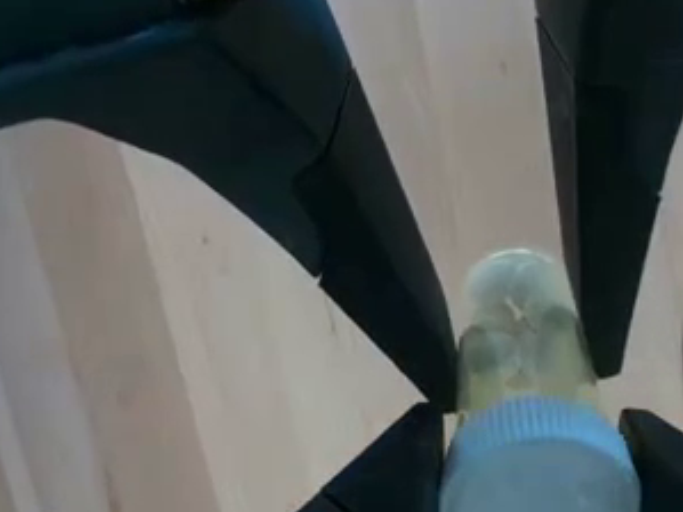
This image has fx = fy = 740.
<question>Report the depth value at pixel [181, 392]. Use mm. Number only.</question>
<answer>367</answer>
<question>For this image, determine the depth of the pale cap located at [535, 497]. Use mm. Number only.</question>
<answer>88</answer>
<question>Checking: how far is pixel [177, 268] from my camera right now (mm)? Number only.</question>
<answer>361</answer>
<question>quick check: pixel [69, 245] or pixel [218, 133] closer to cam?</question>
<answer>pixel [218, 133]</answer>
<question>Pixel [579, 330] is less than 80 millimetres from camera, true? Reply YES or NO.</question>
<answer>NO</answer>
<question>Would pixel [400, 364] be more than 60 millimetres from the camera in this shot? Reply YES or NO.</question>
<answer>YES</answer>
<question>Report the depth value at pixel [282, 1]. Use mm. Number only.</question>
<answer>102</answer>
